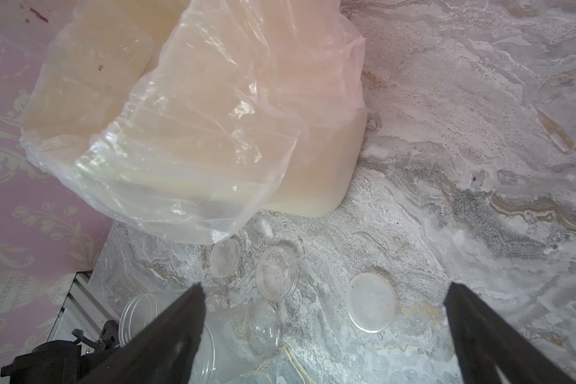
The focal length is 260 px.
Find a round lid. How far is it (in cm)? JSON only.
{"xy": [370, 294], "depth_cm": 29.3}
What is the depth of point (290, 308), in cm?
33.5
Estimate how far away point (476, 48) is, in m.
0.33
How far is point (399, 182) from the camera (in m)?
0.32
